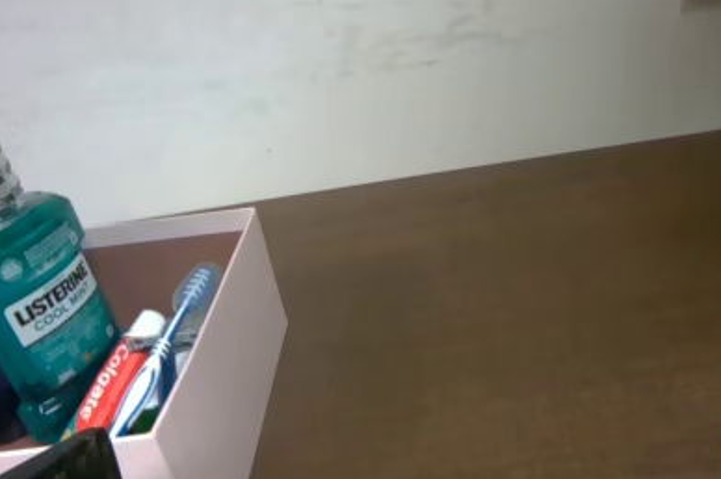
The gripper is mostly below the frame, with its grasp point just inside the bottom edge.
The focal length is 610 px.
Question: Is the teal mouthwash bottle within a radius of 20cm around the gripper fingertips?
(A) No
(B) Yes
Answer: A

